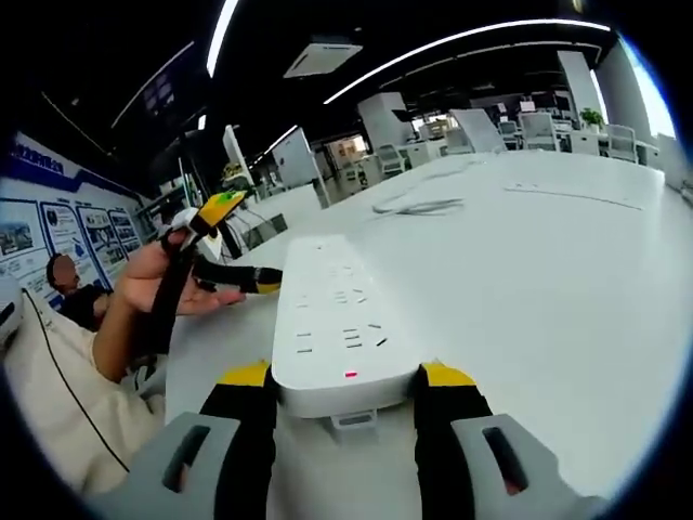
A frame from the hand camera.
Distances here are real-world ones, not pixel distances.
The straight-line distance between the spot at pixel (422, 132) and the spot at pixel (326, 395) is 617.3 cm.
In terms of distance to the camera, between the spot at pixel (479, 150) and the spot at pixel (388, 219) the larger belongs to the spot at pixel (479, 150).
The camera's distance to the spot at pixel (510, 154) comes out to 63.0 cm.
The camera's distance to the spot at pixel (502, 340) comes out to 11.2 cm.
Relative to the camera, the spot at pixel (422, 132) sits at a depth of 486.9 cm.
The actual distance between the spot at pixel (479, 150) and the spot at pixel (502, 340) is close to 125.7 cm.
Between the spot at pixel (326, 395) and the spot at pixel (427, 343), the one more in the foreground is the spot at pixel (326, 395).
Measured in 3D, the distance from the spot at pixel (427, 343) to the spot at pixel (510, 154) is 89.1 cm.
